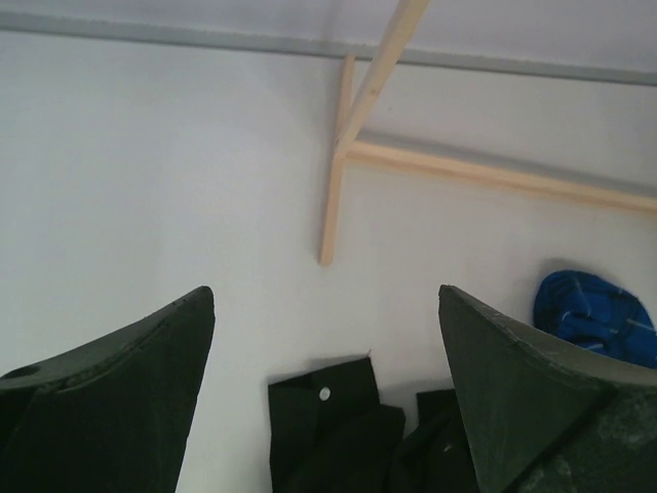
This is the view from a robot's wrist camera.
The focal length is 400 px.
- the spot at pixel [433, 300] to the black garment at [329, 431] dist (inches): 7.5
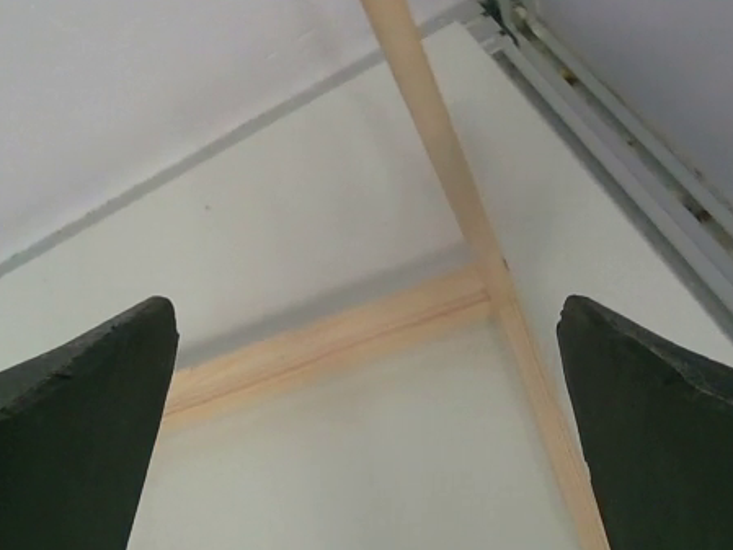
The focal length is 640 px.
- the metal frame post at [630, 155] to the spot at pixel [119, 337] dist (inches): 14.0
